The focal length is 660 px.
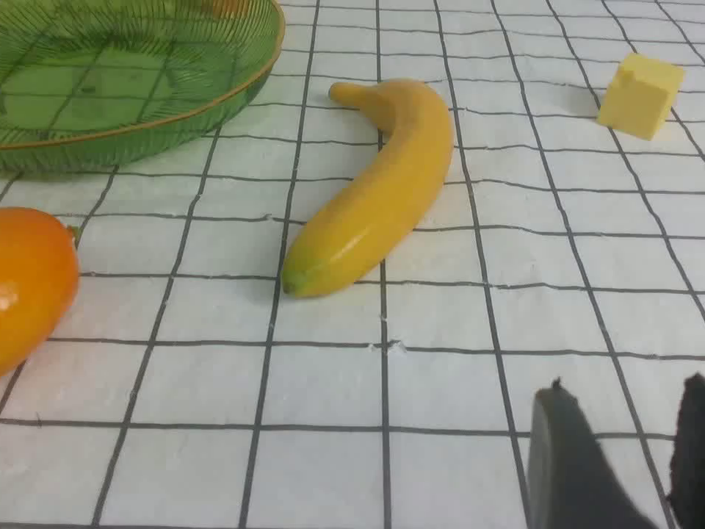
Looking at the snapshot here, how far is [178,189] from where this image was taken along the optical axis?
0.360 metres

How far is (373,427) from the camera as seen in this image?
25.0 centimetres

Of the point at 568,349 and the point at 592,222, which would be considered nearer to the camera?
the point at 568,349

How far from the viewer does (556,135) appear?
0.409 meters

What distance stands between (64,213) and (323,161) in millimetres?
139

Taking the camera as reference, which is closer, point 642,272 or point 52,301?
point 52,301

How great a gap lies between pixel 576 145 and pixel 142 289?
0.860 ft

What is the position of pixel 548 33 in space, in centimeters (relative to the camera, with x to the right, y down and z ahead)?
(15.2, -17.9, 51.7)

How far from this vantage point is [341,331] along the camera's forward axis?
0.937ft

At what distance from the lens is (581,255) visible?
32.7cm

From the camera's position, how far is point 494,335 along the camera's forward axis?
286mm

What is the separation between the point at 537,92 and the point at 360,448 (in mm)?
300

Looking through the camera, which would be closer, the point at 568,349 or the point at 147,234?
the point at 568,349

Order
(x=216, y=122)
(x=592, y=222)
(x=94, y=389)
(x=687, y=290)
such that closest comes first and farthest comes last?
1. (x=94, y=389)
2. (x=687, y=290)
3. (x=592, y=222)
4. (x=216, y=122)

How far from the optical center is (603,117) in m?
0.417

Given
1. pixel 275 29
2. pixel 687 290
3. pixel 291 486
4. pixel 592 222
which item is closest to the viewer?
pixel 291 486

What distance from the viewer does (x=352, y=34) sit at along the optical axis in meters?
0.508

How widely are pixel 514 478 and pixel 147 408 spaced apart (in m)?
0.139

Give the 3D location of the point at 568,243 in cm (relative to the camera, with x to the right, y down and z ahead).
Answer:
(10.8, -1.1, 33.3)

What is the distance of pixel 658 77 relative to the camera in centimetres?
39.3

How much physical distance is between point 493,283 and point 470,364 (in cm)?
5.2

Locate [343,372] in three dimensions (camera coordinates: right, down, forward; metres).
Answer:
(-0.004, 0.044, 0.270)

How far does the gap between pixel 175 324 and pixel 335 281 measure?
2.81 inches
